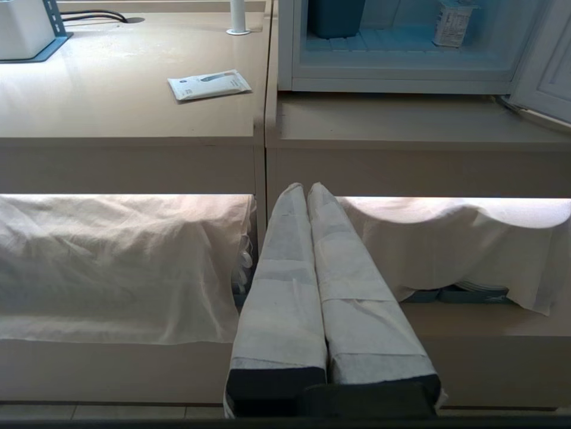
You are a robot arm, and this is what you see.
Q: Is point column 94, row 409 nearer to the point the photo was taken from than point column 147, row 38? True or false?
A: false
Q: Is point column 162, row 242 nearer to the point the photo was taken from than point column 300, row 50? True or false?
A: false
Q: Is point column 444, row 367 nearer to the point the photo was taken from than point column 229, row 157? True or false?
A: false
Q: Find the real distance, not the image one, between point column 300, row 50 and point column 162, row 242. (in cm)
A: Roughly 47.2 centimeters in a straight line.
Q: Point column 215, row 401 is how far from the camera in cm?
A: It's roughly 106.1 centimeters from the lens.
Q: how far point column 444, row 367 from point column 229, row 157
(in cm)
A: About 76.7 centimeters, straight-line.
